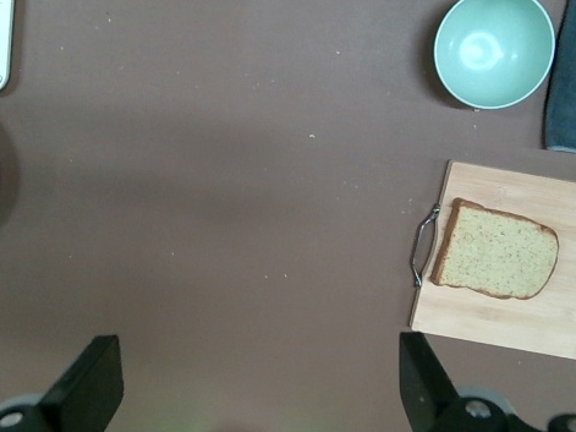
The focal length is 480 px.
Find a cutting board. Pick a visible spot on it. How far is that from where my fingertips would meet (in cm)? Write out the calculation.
Where the fingertips would meet: at (261, 340), depth ≈ 16.4 cm
Cutting board: at (552, 322), depth ≈ 62.9 cm
Ahead = object depth − fingertip depth = 62.9 − 16.4 = 46.5 cm
Right of the fingertips ≈ 35.8 cm
Down from the fingertips ≈ 14.7 cm
Distance = √(ahead² + right² + down²) = √(46.5² + 35.8² + 14.7²) = 60.5 cm
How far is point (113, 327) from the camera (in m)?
0.671
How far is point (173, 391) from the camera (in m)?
0.685
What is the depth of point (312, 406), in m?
0.678
